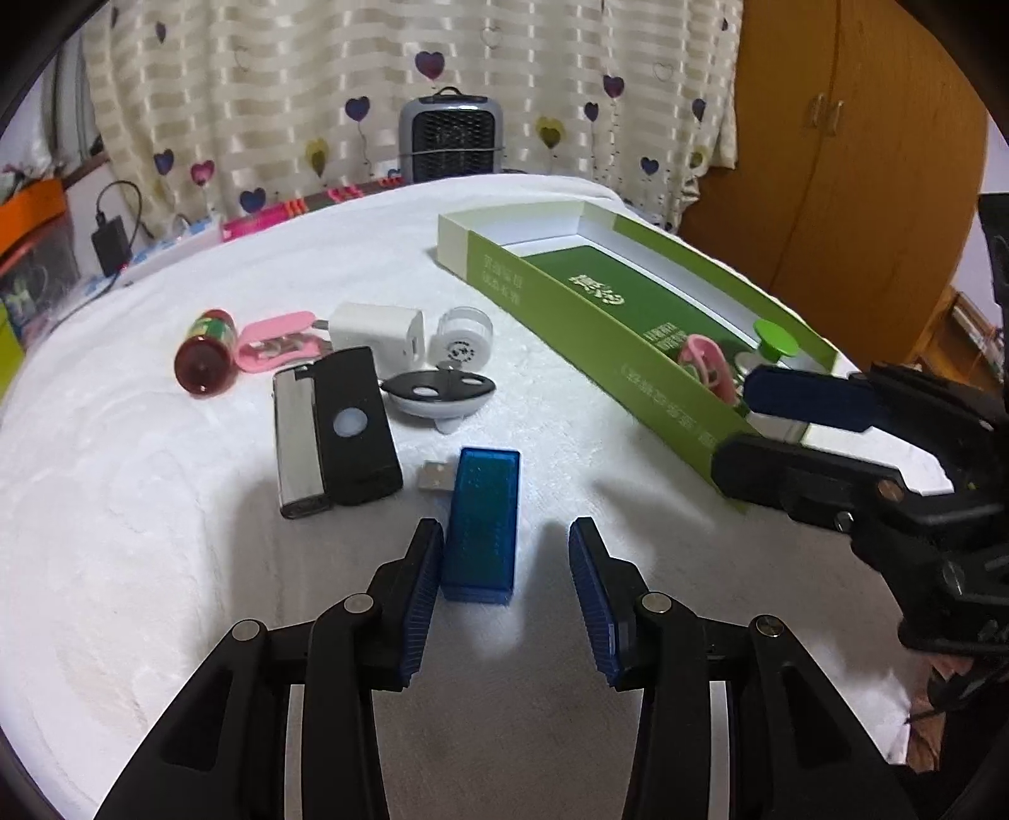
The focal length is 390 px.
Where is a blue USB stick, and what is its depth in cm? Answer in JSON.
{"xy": [478, 565], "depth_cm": 10.7}
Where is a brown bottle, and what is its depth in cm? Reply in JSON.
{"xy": [205, 366], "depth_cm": 14.2}
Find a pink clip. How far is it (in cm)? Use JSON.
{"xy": [699, 351], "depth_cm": 18.0}
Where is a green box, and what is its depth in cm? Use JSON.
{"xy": [593, 280], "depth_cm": 24.9}
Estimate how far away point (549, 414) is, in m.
0.17
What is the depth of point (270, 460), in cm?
14.0
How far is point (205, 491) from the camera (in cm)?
12.5
